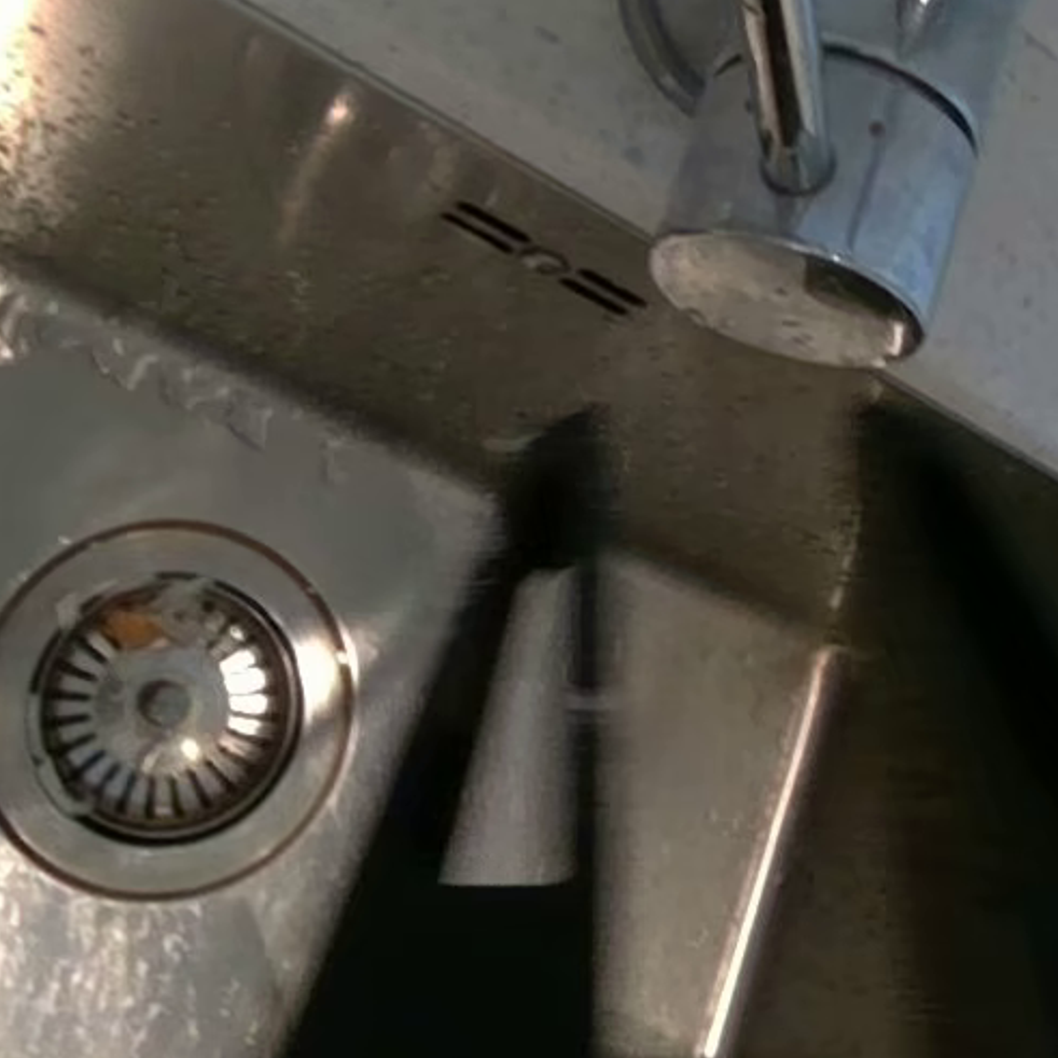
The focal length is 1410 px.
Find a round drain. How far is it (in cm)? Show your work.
Pixel: (164, 671)
Endpoints: (160, 524), (160, 895)
Apparent size = 895 − 524 = 371 px
True size ≈ 11.9 cm
Distance = focal length × true size / apparent size = 1410 × 11.9 / 371 = 45.2 cm
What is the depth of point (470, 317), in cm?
35.1
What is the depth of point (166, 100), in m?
0.284
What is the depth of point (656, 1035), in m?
0.532
